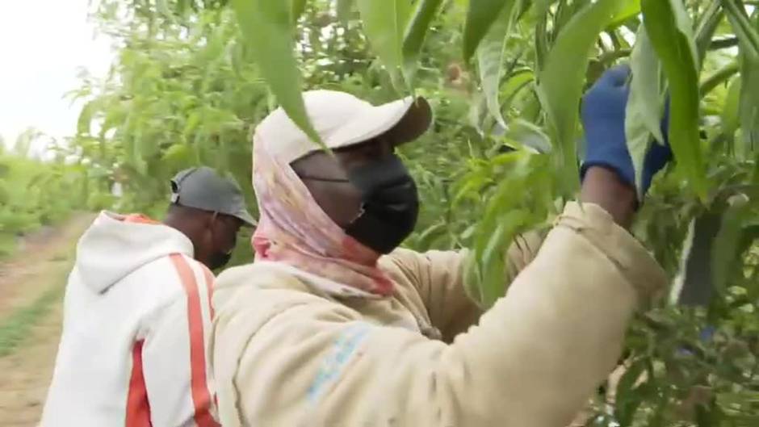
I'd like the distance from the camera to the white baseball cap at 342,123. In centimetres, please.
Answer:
277.2
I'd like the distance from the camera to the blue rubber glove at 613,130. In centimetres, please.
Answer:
217.4
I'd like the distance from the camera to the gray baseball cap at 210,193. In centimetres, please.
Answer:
424.4
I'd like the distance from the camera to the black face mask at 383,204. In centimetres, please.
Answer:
282.3
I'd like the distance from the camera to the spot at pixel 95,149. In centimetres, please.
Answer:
481.7
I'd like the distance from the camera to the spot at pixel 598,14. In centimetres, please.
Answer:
164.0
